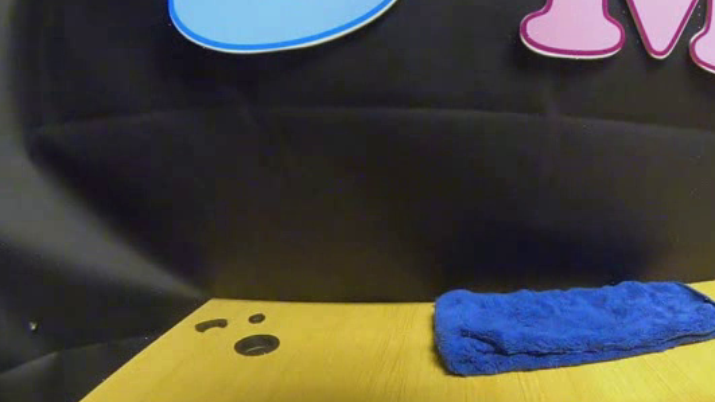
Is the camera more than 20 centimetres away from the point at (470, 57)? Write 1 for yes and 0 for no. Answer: 1
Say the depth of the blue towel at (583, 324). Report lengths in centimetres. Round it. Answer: Maybe 40 centimetres.
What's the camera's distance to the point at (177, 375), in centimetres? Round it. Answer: It's roughly 40 centimetres from the lens.
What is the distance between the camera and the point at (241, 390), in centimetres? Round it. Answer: Looks like 38 centimetres.
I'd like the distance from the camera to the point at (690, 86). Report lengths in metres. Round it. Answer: 0.37 metres from the camera.
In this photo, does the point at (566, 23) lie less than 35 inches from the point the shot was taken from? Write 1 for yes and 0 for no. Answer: 1
